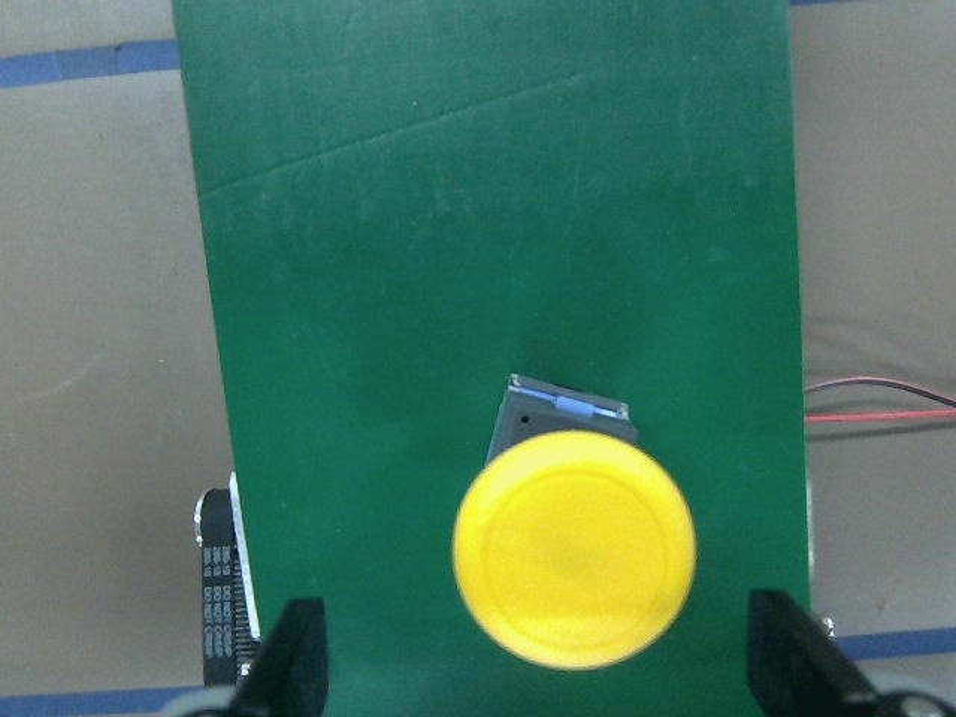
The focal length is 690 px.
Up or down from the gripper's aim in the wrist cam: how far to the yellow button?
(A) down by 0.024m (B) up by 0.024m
(B) up by 0.024m
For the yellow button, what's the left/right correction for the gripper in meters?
Right by 0.006m
